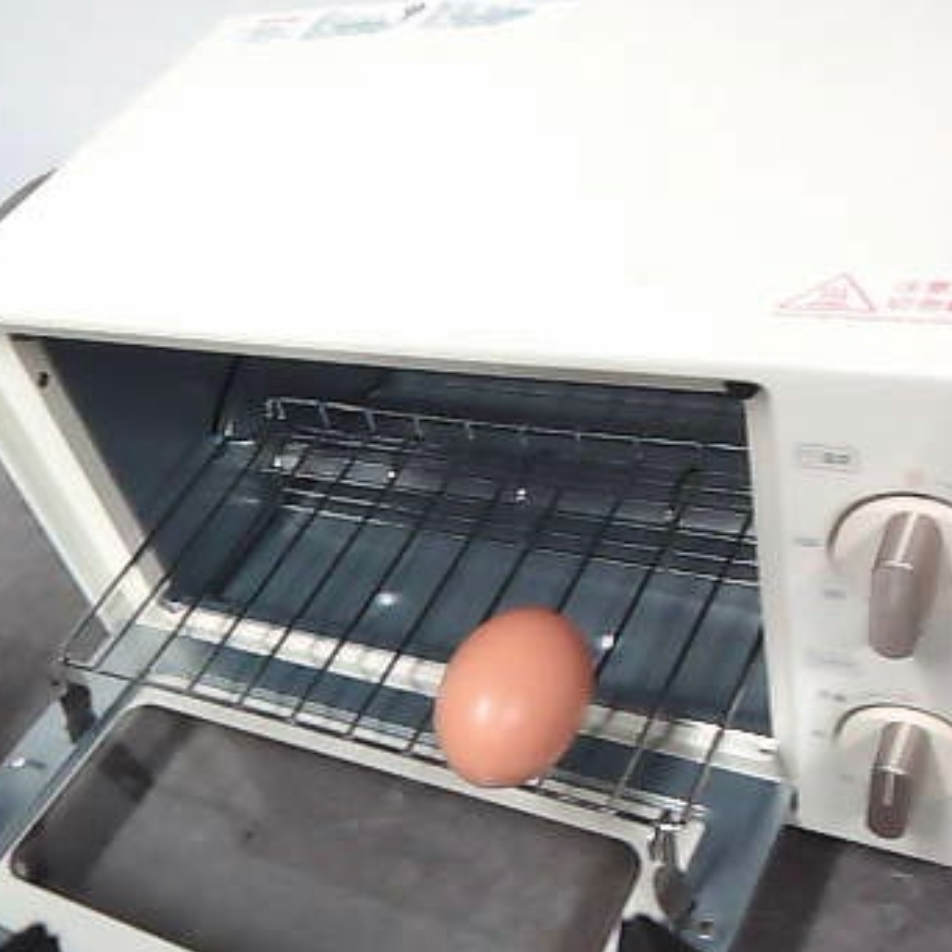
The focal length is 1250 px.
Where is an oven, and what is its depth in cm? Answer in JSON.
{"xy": [409, 328], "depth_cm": 32.3}
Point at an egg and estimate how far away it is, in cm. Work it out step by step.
Location: (514, 692)
Opposite edges: (471, 781), (554, 615)
Size in the image = √((554 − 471)² + (781 − 615)²) = 186 px
Actual size ≈ 5.8 cm
Distance = focal length × actual size ÷ size in the image = 1250 × 5.8 ÷ 186 = 39.0 cm
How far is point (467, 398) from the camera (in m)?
0.583
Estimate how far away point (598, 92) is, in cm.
38.0
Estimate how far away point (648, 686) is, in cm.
46.8
